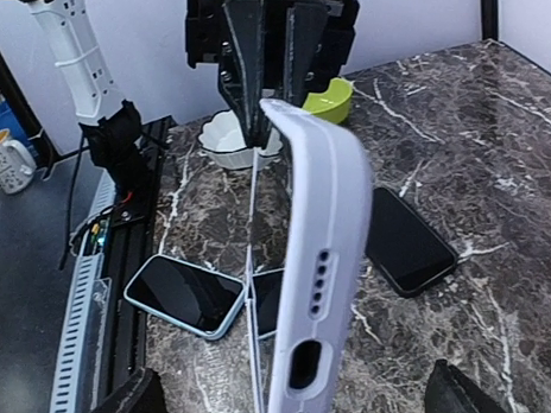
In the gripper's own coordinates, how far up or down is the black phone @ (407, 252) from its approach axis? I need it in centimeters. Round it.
down 15 cm
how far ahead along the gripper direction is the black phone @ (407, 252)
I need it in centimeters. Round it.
roughly 28 cm
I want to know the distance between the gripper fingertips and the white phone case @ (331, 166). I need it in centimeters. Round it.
roughly 6 cm
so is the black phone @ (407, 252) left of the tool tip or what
no
